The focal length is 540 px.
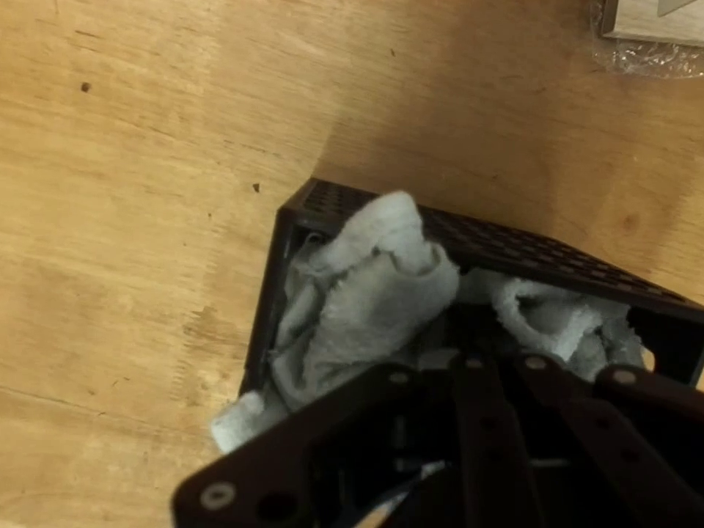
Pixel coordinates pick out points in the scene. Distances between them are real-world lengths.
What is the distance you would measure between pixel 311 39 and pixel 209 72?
5.2cm

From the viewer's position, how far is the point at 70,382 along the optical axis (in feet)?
0.973

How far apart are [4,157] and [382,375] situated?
0.247 metres

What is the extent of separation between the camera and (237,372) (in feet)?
0.976

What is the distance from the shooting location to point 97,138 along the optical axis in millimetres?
271

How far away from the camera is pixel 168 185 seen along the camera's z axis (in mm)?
277

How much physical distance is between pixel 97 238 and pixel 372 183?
144 mm

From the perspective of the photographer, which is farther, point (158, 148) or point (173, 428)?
point (173, 428)

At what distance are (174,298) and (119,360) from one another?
0.152 ft

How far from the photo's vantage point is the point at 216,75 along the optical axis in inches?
10.49

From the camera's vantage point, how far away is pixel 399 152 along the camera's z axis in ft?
0.903

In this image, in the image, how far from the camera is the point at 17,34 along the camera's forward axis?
0.261 m

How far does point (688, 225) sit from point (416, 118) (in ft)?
0.527

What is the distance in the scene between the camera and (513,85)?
26.9cm

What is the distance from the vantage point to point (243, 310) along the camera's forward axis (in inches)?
11.44

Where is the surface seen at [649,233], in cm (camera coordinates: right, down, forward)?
(16.2, -1.7, 28.7)

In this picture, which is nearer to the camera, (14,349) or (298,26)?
(298,26)

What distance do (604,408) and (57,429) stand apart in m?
0.297

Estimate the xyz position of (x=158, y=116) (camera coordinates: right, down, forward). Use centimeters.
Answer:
(-9.5, -7.3, 27.0)

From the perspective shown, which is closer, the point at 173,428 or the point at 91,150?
the point at 91,150

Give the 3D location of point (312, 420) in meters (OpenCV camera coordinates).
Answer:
(-0.008, 0.030, 0.104)
